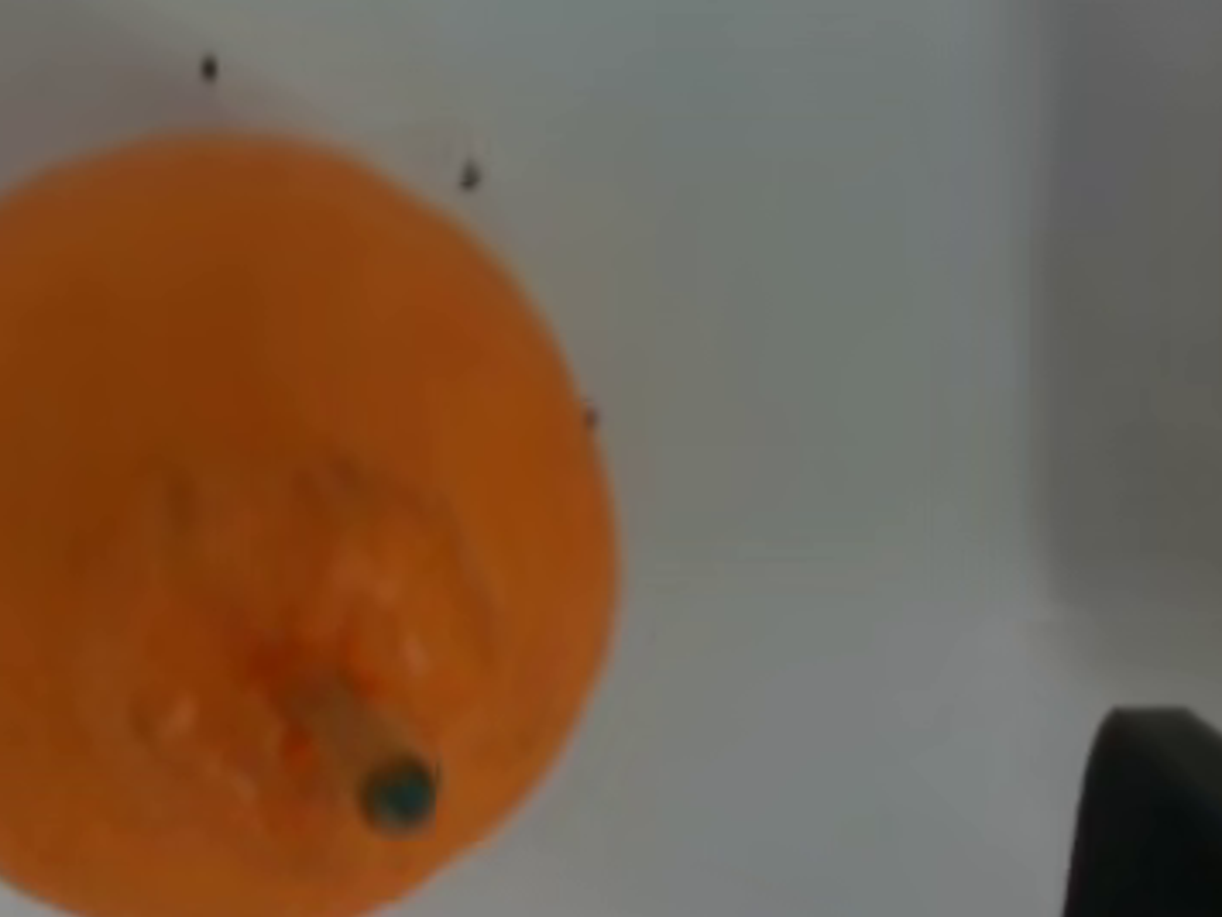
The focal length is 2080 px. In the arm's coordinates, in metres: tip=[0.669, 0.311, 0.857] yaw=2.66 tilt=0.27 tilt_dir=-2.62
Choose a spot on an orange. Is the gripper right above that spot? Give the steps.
Orange: pixel (217, 537)
Spot straight below the gripper: (398, 603)
Offset right in the picture ≈ -0.016 m
Offset up in the picture ≈ 0.006 m
Picture right, in the arm's axes = (cos(yaw), sin(yaw)) = (cos(2.66), sin(2.66)) = (-0.886, 0.463)
Picture up, in the arm's axes = (-sin(yaw), cos(yaw)) = (-0.463, -0.886)
Move = offset right × picture right + offset up × picture up = -0.016 × (-0.886, 0.463) + 0.006 × (-0.463, -0.886) = (0.011, -0.013) m
Goal = tip + move = (0.669, 0.311) + (0.011, -0.013) = (0.680, 0.298) m
Length of the move = √(0.011² + (-0.013)²) = 0.017 m
Lined up (within 0.02 m)? 0.017 < 0.02, so yes
